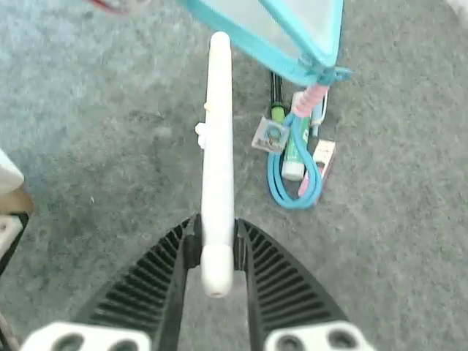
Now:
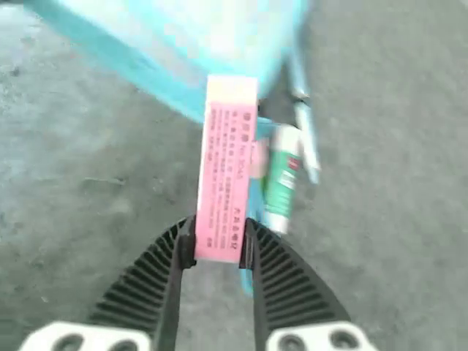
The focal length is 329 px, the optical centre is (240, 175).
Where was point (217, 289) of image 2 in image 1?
hidden
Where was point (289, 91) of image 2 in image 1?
hidden
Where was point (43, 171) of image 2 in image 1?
[101, 97]
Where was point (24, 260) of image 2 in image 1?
[78, 165]
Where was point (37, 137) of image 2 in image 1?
[99, 69]
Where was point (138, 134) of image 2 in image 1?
[181, 80]
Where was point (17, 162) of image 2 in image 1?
[80, 87]
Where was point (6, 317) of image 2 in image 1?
[58, 208]
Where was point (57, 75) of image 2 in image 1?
[120, 23]
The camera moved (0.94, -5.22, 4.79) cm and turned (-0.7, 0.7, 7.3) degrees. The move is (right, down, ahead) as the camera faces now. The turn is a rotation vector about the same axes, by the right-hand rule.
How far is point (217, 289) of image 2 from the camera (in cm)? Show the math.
Same point in image 1: hidden, so can't triangulate
Estimated depth ≈ 23.7 cm
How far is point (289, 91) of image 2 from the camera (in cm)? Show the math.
Same point in image 1: hidden, so can't triangulate
Estimated depth ≈ 28.1 cm
